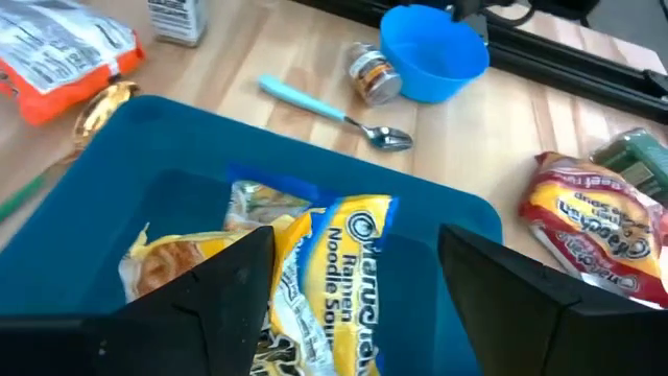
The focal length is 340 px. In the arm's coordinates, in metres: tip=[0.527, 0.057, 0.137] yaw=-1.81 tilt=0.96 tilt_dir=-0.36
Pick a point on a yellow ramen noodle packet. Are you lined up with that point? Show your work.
Yellow ramen noodle packet: at (334, 277)
Spot straight below the gripper: (323, 316)
Gap right in the picture ~ 0.006 m
Gap up in the picture ~ 0.021 m
Picture right, in the arm's axes = (cos(yaw), sin(yaw)) = (cos(-1.81), sin(-1.81)) = (-0.237, -0.972)
Picture up, in the arm's axes = (-sin(yaw), cos(yaw)) = (0.972, -0.237)
Move = gap right * picture right + gap up * picture up = 0.006 * (-0.237, -0.972) + 0.021 * (0.972, -0.237) = (0.019, -0.011) m
New position = tip + move = (0.527, 0.057) + (0.019, -0.011) = (0.546, 0.046) m
Distance to move = sqrt(0.019**2 + (-0.011)**2) = 0.022 m
Lined up (within 0.02 m)? 0.022 >= 0.02, so no
